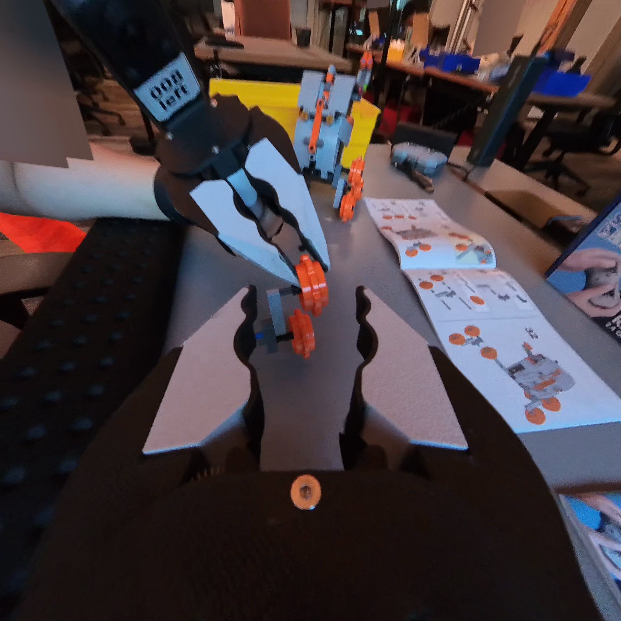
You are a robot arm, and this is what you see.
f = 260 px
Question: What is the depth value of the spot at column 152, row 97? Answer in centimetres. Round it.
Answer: 17 centimetres.

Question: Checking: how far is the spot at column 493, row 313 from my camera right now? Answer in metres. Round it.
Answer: 0.26 metres.

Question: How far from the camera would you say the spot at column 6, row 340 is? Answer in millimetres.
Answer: 229 millimetres.

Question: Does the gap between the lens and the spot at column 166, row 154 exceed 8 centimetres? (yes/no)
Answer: Yes.

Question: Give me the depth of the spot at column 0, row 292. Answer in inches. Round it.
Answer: 14 inches.

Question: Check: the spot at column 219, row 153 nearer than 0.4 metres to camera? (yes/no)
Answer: Yes.

